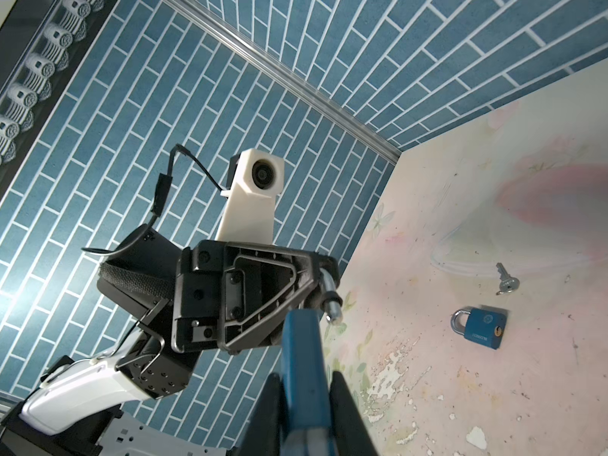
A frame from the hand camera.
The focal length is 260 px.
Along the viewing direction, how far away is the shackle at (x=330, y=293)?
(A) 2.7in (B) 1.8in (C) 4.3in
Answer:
C
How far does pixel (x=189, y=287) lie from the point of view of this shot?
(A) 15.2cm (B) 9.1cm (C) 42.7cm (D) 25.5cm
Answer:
A
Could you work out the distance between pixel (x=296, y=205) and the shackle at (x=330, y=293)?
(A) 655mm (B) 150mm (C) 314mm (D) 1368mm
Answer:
A
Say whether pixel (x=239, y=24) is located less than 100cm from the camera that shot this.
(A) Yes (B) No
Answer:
A
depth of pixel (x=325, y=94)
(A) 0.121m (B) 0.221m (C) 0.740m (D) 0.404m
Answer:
C
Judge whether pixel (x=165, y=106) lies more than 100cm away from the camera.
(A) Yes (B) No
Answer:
B
